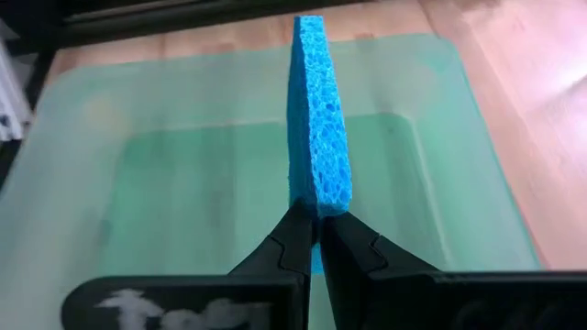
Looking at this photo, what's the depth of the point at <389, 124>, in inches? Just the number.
9.1
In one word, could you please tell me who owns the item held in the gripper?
Unknown
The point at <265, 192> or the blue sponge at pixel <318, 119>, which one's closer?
blue sponge at pixel <318, 119>
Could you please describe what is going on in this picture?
A black gripper is holding a bright blue sponge upright between its fingers. Behind it is a translucent green plastic container resting on a light wood-coloured surface, and the background is blurry.
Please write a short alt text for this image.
A black gripper holds a blue sponge over a translucent green container.
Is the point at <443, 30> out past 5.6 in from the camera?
Yes
